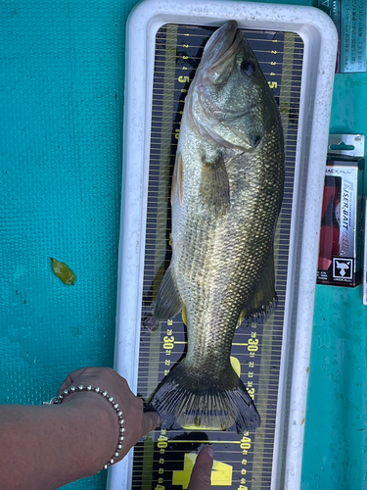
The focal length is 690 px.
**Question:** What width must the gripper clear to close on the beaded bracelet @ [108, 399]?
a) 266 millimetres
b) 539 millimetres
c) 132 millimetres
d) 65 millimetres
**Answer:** d

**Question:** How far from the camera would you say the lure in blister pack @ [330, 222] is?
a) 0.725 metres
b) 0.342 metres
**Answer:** a

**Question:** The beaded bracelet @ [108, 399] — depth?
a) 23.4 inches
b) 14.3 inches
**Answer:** a

